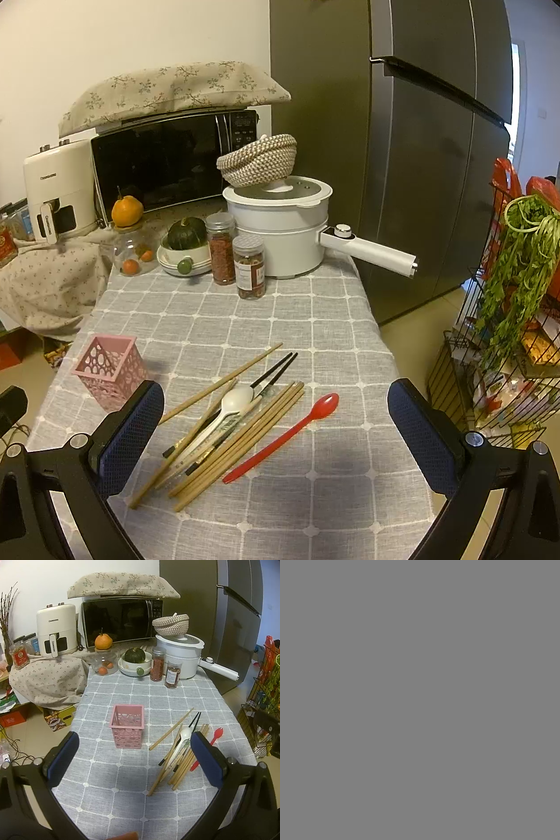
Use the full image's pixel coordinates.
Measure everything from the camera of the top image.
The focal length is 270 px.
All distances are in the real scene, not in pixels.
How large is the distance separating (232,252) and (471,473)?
0.537 m

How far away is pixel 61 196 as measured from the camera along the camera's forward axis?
55.3cm

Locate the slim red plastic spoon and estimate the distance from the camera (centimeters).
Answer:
(282,439), 29.7 centimeters

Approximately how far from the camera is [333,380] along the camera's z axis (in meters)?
0.377

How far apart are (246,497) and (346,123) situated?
0.786m

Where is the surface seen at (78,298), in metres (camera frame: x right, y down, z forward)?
(-0.603, 0.043, 0.662)

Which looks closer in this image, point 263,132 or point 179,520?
point 179,520

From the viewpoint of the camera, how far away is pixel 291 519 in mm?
208

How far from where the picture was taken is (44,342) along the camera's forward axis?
0.638 meters

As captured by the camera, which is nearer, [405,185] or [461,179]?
[405,185]

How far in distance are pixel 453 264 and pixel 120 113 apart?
3.963ft

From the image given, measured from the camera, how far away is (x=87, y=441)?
5.6 cm

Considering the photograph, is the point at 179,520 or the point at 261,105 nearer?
the point at 179,520

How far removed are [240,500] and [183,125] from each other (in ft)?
2.488

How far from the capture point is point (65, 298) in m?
0.620

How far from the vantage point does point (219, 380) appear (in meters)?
0.374

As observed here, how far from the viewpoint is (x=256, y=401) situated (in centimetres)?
34.0

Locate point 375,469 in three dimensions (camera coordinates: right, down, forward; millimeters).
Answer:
(115, 220, 252)
